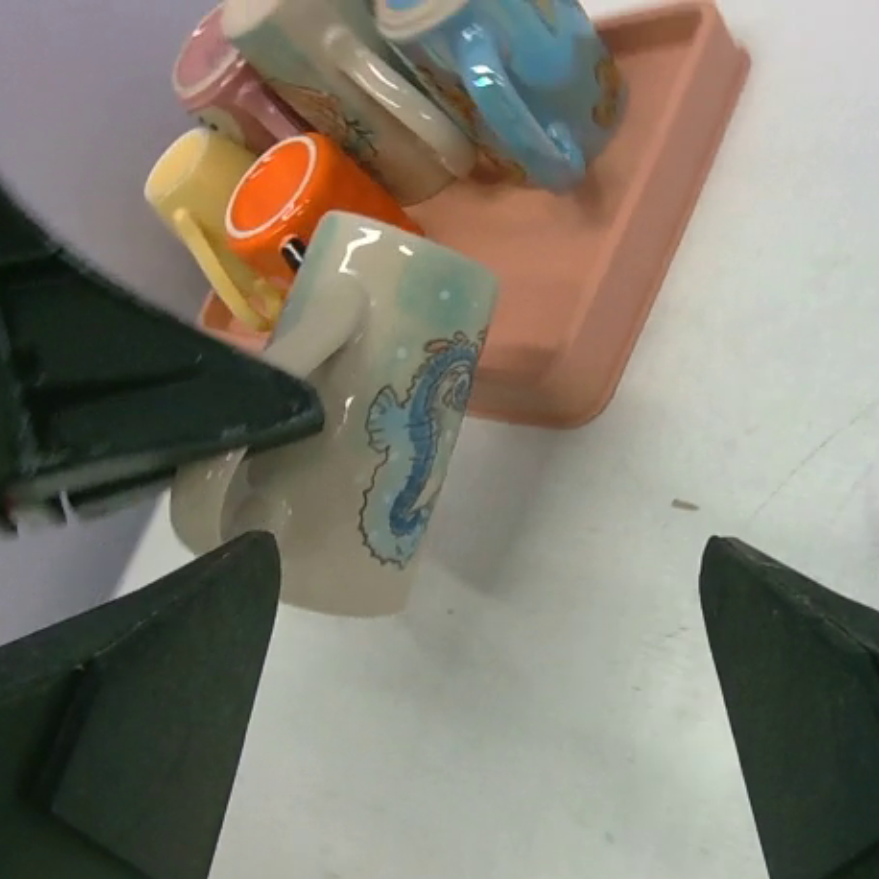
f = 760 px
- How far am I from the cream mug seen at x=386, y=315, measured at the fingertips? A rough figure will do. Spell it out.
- Thirteen centimetres.
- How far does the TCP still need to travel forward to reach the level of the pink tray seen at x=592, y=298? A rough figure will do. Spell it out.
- Nineteen centimetres.
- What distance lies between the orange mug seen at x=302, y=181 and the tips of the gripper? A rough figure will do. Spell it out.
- Thirty-two centimetres.
